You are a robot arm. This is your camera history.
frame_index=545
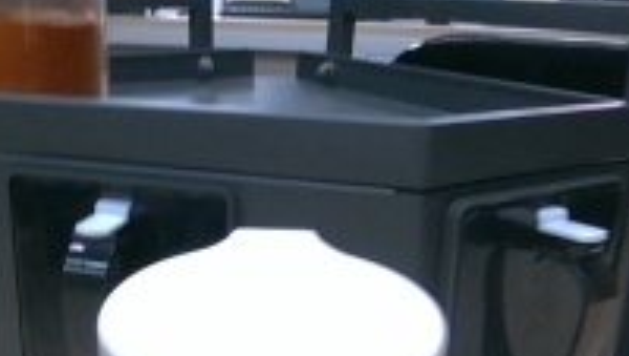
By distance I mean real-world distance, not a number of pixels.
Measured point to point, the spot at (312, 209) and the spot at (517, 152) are 6.0 cm apart.
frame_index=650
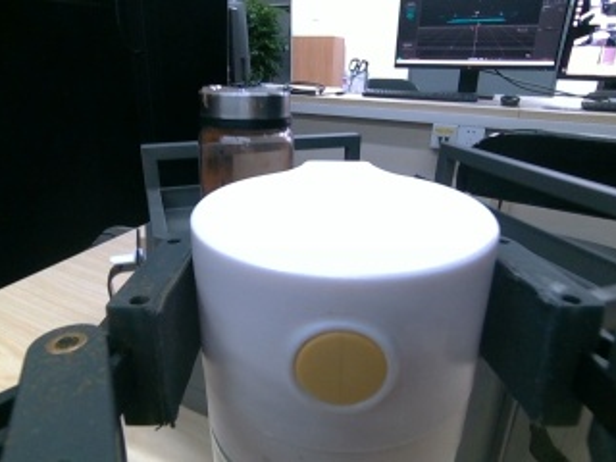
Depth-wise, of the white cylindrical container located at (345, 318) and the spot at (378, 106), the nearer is the white cylindrical container located at (345, 318).
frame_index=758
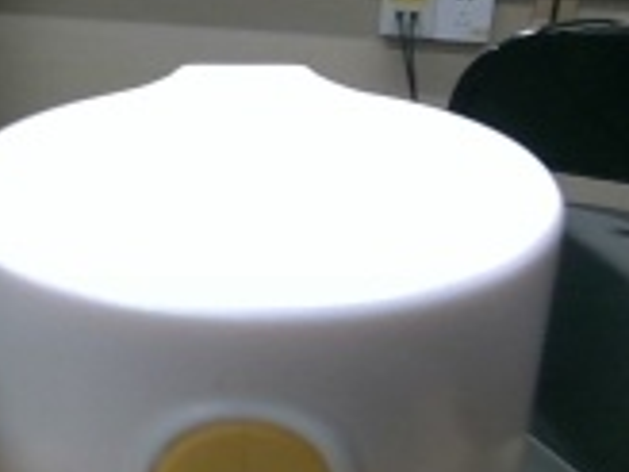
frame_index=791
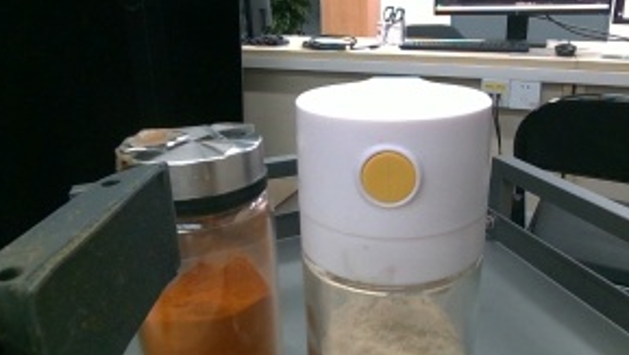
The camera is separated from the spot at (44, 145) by 144.8 cm.
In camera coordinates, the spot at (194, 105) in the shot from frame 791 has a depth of 155.7 cm.
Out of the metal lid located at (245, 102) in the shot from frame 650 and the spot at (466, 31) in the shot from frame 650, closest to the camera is the metal lid located at (245, 102) in the shot from frame 650.
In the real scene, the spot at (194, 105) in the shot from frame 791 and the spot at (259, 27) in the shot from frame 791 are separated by 67.6 cm, point to point.
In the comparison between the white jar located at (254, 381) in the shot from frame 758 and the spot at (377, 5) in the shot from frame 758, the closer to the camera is the white jar located at (254, 381) in the shot from frame 758.
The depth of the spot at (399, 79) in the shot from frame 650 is 187.0 cm.
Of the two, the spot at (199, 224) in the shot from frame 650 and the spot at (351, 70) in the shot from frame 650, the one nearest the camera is the spot at (199, 224) in the shot from frame 650.
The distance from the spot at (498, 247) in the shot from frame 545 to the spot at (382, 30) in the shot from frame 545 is 146.1 cm.
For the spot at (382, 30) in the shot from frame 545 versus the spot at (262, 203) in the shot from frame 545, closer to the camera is the spot at (262, 203) in the shot from frame 545.
